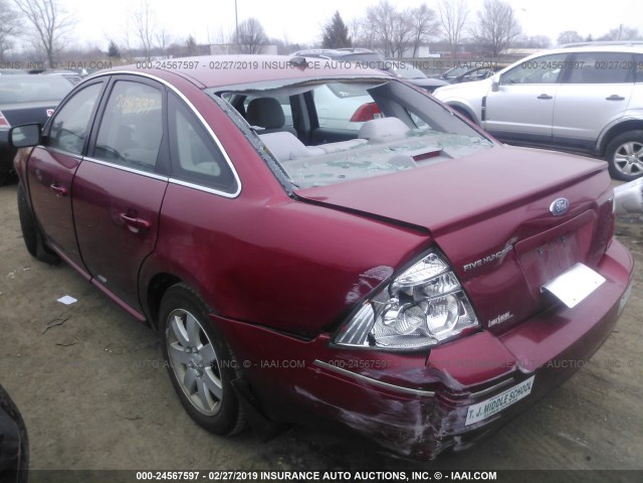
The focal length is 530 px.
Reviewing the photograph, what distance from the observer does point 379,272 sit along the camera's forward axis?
5.40 feet

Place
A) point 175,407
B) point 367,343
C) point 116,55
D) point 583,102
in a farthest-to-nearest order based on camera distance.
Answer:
point 116,55 → point 583,102 → point 175,407 → point 367,343

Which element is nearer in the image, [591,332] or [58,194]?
[591,332]

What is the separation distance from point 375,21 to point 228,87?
149 ft

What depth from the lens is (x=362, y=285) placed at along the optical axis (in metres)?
1.67

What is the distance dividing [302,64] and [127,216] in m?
1.27

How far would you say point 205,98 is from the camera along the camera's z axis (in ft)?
7.78

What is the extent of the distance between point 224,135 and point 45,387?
1801 millimetres

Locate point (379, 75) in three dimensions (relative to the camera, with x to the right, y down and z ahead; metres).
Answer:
(0.36, -1.02, 3.29)

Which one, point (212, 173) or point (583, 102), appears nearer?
point (212, 173)

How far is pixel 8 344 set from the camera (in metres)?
3.37

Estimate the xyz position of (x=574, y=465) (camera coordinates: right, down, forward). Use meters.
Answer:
(1.07, 0.95, 2.26)

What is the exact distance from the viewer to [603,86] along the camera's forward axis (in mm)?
6992

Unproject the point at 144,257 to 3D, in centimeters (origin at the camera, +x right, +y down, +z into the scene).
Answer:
(-84, 7, 254)

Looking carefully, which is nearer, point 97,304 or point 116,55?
point 97,304

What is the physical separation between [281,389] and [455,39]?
150ft

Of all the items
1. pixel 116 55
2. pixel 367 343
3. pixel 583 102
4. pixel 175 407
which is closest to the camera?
pixel 367 343

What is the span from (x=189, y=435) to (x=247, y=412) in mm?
544

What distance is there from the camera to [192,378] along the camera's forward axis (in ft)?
8.20

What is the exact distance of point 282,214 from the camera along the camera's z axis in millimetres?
1906

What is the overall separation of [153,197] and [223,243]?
2.01 feet

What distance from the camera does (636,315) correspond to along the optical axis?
3.42 metres

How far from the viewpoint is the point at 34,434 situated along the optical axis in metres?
2.56
